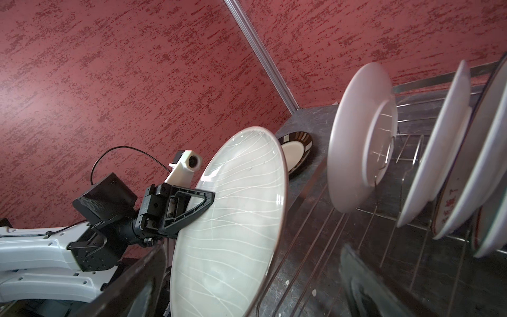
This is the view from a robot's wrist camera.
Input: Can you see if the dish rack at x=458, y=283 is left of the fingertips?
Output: No
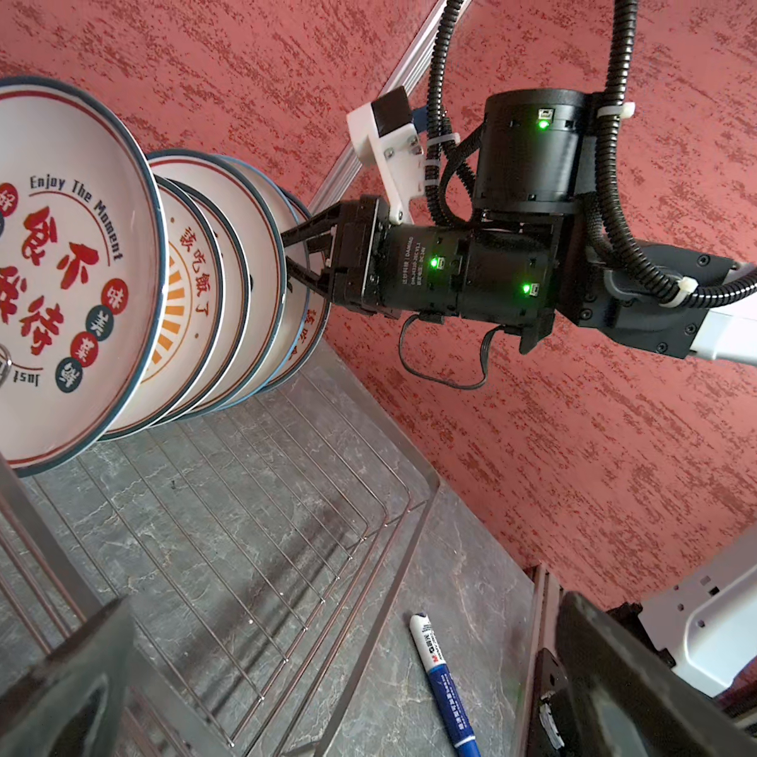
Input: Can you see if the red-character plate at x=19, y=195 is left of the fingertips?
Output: Yes
